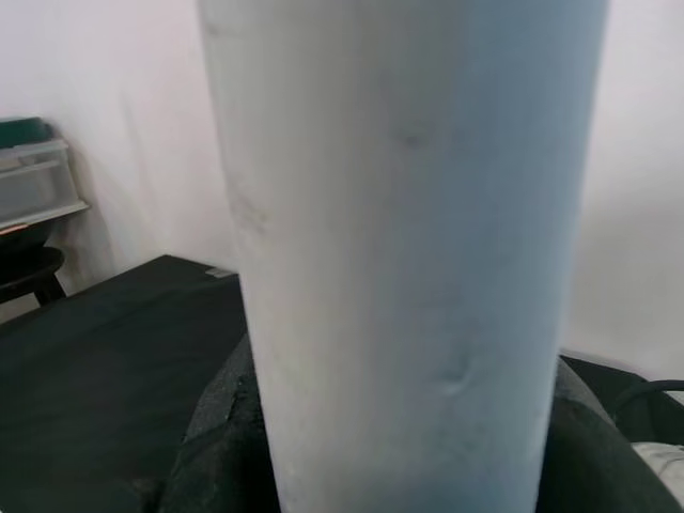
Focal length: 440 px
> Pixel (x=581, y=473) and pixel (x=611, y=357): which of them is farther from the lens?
Pixel (x=611, y=357).
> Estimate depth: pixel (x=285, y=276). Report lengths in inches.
About 2.2 inches.
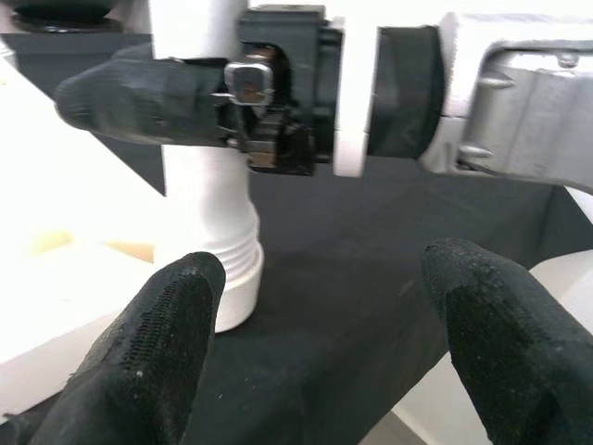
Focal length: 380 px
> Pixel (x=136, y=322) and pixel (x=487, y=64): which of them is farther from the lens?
Pixel (x=487, y=64).
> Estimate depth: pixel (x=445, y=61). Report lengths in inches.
About 4.9 inches.
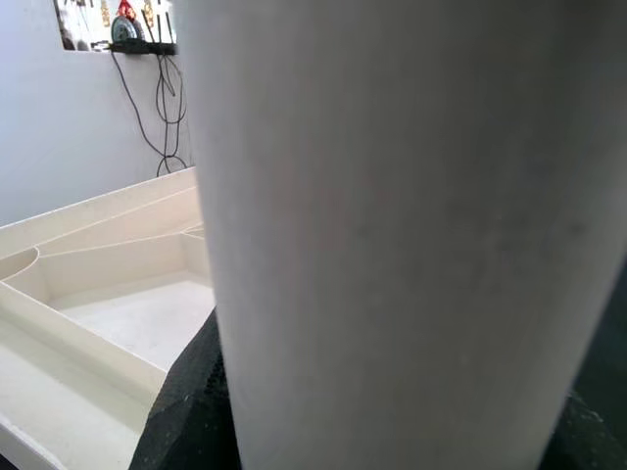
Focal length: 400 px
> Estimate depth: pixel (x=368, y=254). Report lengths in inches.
About 1.9 inches.
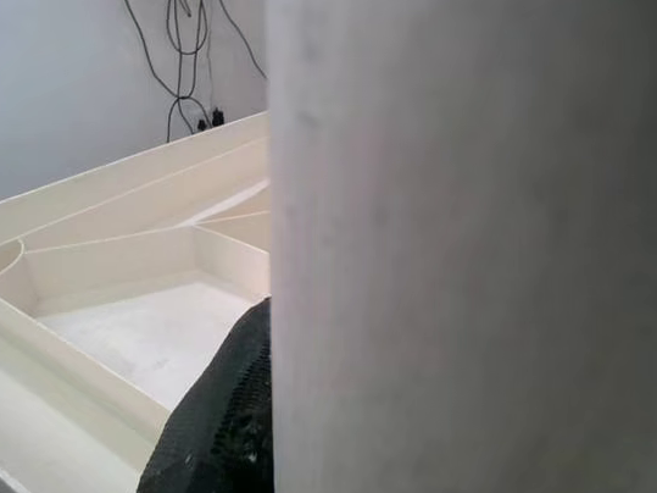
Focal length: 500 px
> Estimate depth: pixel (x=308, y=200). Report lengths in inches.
About 2.0 inches.
